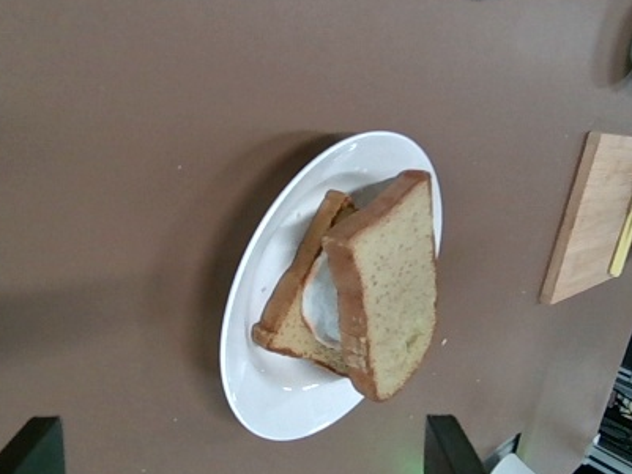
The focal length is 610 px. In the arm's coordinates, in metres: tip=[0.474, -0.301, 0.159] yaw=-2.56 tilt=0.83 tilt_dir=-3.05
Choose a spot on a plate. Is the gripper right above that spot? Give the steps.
Plate: pixel (281, 396)
Where the gripper would land: (7, 231)
Error right in the picture: about 0.145 m
Error up in the picture: about -0.180 m
Picture right, in the arm's axes = (cos(yaw), sin(yaw)) = (cos(-2.56), sin(-2.56)) = (-0.836, -0.549)
Picture up, in the arm's axes = (-sin(yaw), cos(yaw)) = (0.549, -0.836)
Move = error right * picture right + error up * picture up = 0.145 * (-0.836, -0.549) + (-0.180) * (0.549, -0.836) = (-0.220, 0.071) m
Goal = tip + move = (0.474, -0.301) + (-0.220, 0.071) = (0.254, -0.230) m
Length of the move = sqrt((-0.220)^2 + 0.071^2) = 0.231 m
Lined up (within 0.02 m)? 0.231 >= 0.02, so no
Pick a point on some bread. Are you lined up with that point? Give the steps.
Bread: pixel (382, 249)
Where the gripper would land: (7, 231)
Error right in the picture: about 0.199 m
Error up in the picture: about -0.070 m
Picture right, in the arm's axes = (cos(yaw), sin(yaw)) = (cos(-2.56), sin(-2.56)) = (-0.836, -0.549)
Picture up, in the arm's axes = (-sin(yaw), cos(yaw)) = (0.549, -0.836)
Move = error right * picture right + error up * picture up = 0.199 * (-0.836, -0.549) + (-0.070) * (0.549, -0.836) = (-0.205, -0.051) m
Goal = tip + move = (0.474, -0.301) + (-0.205, -0.051) = (0.269, -0.352) m
Length of the move = sqrt((-0.205)^2 + (-0.051)^2) = 0.211 m
Lined up (within 0.02 m)? 0.211 >= 0.02, so no
